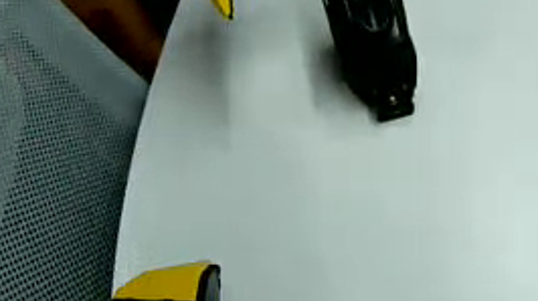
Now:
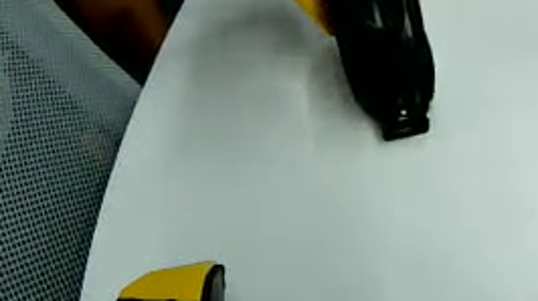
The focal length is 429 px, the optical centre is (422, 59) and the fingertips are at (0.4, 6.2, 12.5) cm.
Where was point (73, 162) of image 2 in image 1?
[91, 160]
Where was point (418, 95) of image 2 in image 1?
[404, 84]
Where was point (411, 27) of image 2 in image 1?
[398, 28]
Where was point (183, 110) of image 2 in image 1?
[191, 106]
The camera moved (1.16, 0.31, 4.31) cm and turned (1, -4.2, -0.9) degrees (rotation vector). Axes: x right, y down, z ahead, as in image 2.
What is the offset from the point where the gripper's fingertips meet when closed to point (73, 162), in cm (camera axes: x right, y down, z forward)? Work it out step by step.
Match in image 1: (91, 160)
Lens distortion: too large to triangulate
Depth by eye ≈ 21.7 cm
Right of the camera ≈ -24.0 cm
Down from the camera ≈ 7.1 cm
From the fingertips = (right, down, depth) - fingertips = (-24.0, 7.1, 21.7) - (0.4, 6.2, 12.5) = (-24.4, 0.9, 9.2) cm
Between the fingers? no
